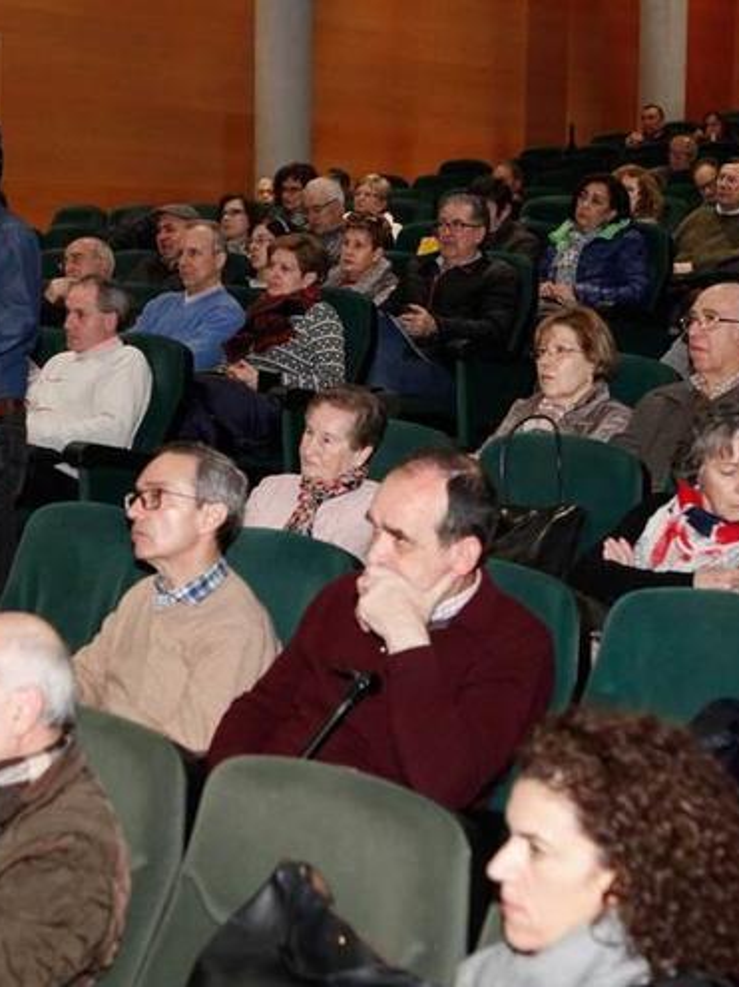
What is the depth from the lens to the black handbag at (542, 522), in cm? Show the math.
Edge pixels: (554, 424), (554, 577)
Physical span across the line of sight ≈ 30.0 cm
Apparent span = 577 - 424 = 153 px
Focal length ≈ 2050 px
Distance = focal length × physical span / apparent span = 2050 × 30.0 / 153 = 402.0 cm
